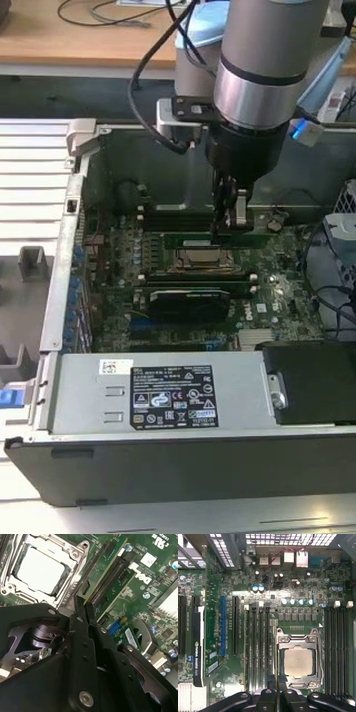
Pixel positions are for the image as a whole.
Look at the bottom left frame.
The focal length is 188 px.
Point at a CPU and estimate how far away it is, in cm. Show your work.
Position in the image: (38, 568)
Opposite edges: (21, 562), (57, 582)
Size in pixels = sqrt((57 - 21)^2 + (582 - 562)^2) = 41 px
Physical size: about 4.4 cm
Depth = focal length * physical size / size in pixels = 188 * 4.4 / 41 = 20.2 cm
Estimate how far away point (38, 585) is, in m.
0.213
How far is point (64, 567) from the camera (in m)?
0.201
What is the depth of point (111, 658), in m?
0.098
